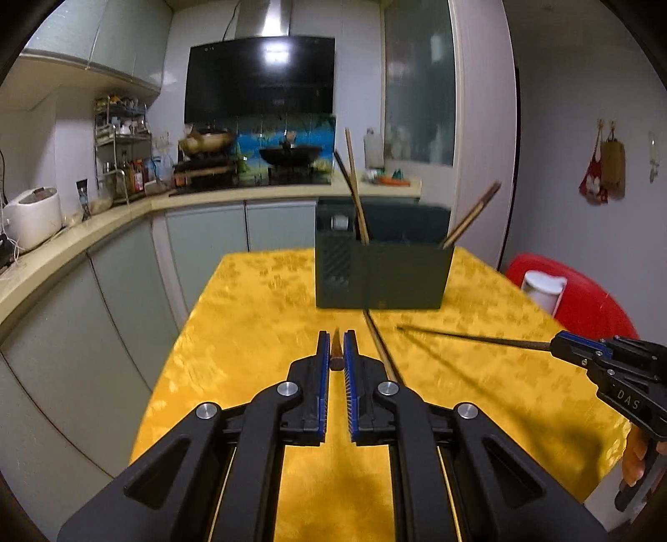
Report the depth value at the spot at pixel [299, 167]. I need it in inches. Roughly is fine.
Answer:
47 in.
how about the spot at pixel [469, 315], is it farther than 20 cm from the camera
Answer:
Yes.
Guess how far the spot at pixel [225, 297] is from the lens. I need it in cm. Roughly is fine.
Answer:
43 cm.
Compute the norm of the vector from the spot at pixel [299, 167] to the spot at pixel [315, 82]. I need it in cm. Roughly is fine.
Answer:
54 cm.
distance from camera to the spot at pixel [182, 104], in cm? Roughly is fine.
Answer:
110 cm.
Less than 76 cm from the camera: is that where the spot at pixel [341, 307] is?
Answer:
Yes.
